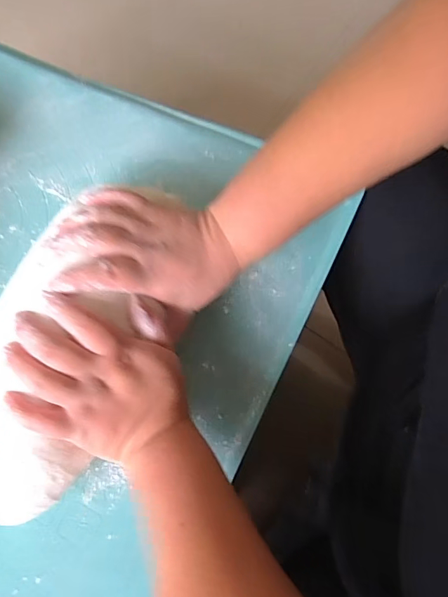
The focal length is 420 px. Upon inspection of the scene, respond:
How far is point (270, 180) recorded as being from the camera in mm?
304

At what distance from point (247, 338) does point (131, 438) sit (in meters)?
0.146

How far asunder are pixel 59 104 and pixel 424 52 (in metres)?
0.347

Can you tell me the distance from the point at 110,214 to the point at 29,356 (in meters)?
0.118

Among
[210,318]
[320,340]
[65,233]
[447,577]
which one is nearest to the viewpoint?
[447,577]

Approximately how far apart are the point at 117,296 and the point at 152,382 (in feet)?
0.215

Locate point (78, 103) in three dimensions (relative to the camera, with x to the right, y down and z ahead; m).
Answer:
(-0.165, -0.216, 0.447)

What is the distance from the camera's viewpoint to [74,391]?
0.847 feet

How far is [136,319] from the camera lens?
0.293 meters

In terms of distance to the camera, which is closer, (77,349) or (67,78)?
(77,349)

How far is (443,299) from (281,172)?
12.8 cm

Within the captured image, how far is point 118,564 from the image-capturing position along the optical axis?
1.011 feet

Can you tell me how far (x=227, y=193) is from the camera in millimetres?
317

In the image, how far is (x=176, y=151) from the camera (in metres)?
0.442

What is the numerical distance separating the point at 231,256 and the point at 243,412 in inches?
5.25

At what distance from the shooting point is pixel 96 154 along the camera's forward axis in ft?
1.414

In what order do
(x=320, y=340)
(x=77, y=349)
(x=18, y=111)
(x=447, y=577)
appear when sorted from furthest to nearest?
(x=320, y=340)
(x=18, y=111)
(x=77, y=349)
(x=447, y=577)

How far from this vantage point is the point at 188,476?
249 mm

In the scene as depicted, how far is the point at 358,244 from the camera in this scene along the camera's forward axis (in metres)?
0.498

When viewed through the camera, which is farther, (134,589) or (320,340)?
(320,340)

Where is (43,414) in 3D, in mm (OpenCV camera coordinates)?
(-119, 75, 252)

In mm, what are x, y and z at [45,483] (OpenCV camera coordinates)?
(-122, 125, 261)

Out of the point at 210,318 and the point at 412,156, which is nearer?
the point at 412,156
